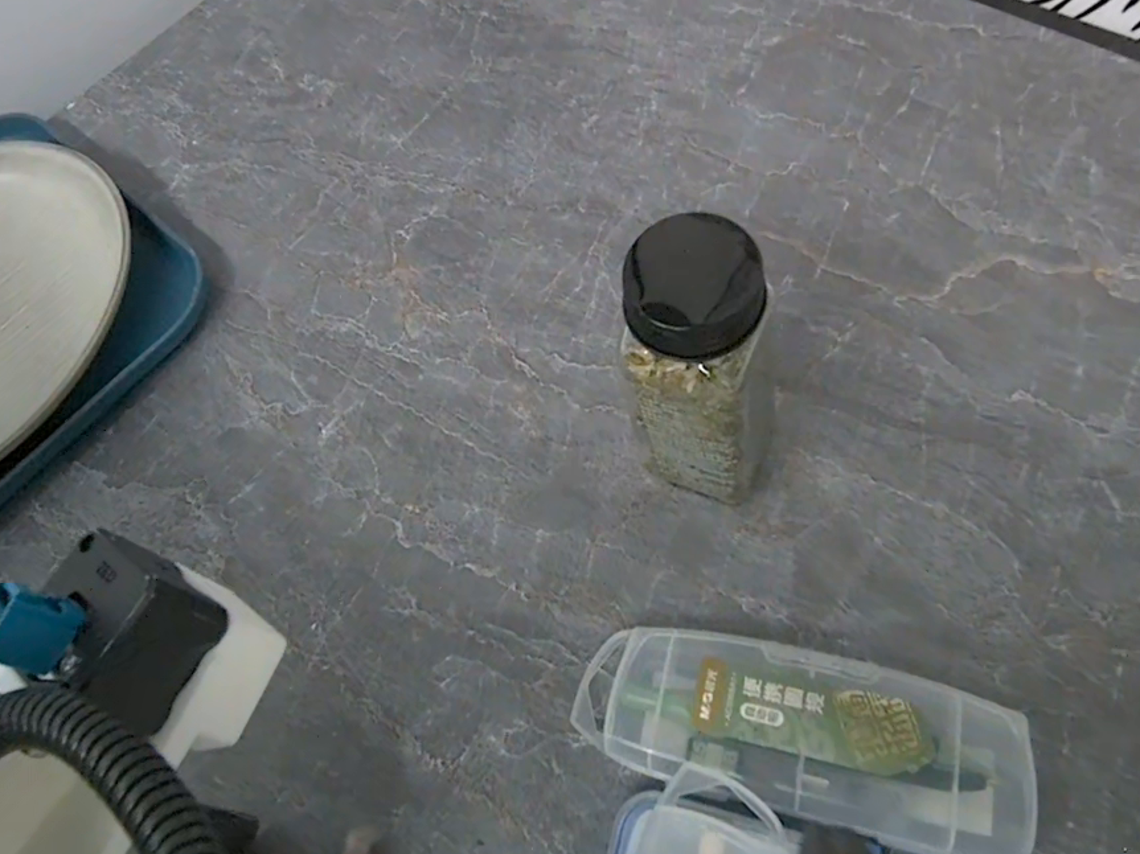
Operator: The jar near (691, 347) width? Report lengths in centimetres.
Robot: Approximately 4.3 centimetres.
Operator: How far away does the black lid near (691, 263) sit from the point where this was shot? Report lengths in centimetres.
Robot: Approximately 25.9 centimetres.
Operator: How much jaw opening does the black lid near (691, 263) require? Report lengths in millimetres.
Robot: Approximately 41 millimetres.
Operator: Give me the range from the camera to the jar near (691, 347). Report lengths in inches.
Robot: Approximately 10.0 inches.
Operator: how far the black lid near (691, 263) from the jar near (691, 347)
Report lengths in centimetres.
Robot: Approximately 2.3 centimetres.
